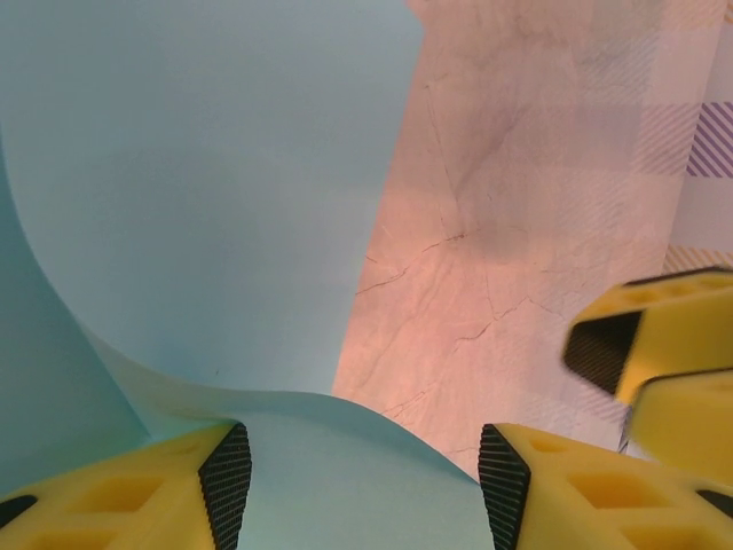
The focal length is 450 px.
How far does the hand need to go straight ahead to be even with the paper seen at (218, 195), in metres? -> 0.025 m
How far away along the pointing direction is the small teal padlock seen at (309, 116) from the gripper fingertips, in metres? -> No small teal padlock in view
